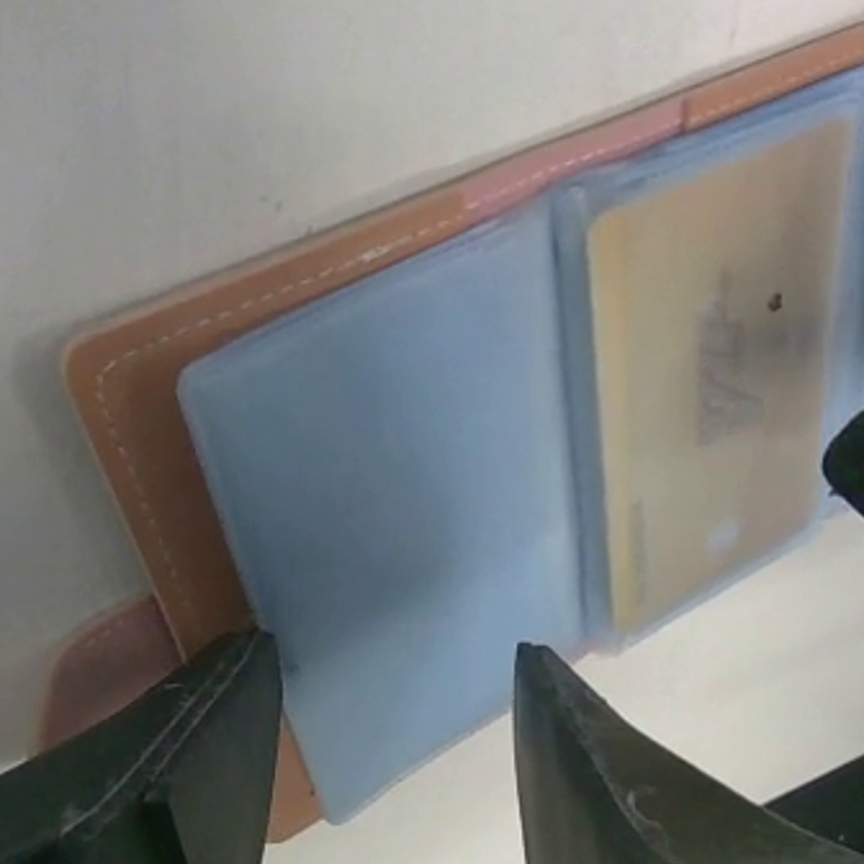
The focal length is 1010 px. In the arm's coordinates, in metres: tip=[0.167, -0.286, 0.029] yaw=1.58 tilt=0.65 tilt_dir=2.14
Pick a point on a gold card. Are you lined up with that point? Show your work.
Gold card: at (716, 266)
Spot straight below the gripper: (351, 612)
Gap right in the picture ≈ 0.074 m
Gap up in the picture ≈ 0.042 m
Picture right, in the arm's axes = (cos(yaw), sin(yaw)) = (cos(1.58), sin(1.58)) = (-0.009, 1.000)
Picture up, in the arm's axes = (-sin(yaw), cos(yaw)) = (-1.000, -0.009)
Move = gap right * picture right + gap up * picture up = 0.074 * (-0.009, 1.000) + 0.042 * (-1.000, -0.009) = (-0.043, 0.074) m
Target = tip + move = (0.167, -0.286) + (-0.043, 0.074) = (0.124, -0.212) m
Distance to move = sqrt((-0.043)^2 + 0.074^2) = 0.086 m
Lined up (within 0.02 m)? 0.086 >= 0.02, so no
